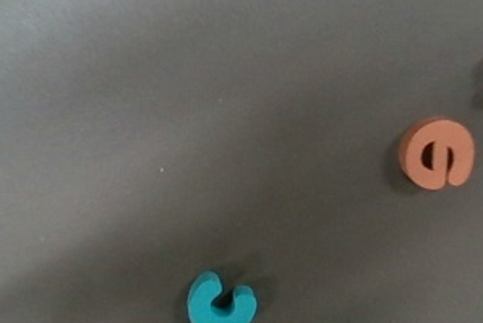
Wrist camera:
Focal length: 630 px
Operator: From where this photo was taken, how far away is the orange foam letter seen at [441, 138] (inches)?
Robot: 8.7
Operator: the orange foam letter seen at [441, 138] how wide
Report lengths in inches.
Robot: 1.1
